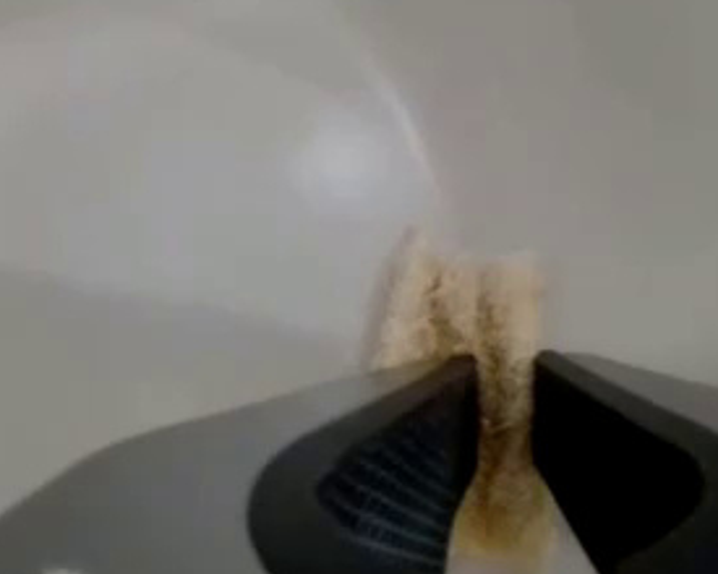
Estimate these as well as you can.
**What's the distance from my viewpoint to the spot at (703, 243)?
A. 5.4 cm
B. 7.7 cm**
B

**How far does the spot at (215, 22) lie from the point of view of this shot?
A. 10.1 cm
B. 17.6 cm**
A

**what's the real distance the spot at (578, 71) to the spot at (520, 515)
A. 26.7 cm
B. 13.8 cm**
B

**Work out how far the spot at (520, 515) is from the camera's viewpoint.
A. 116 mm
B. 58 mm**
A

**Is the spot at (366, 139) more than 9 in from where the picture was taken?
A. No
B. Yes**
A

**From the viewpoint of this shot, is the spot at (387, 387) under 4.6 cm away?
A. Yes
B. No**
B

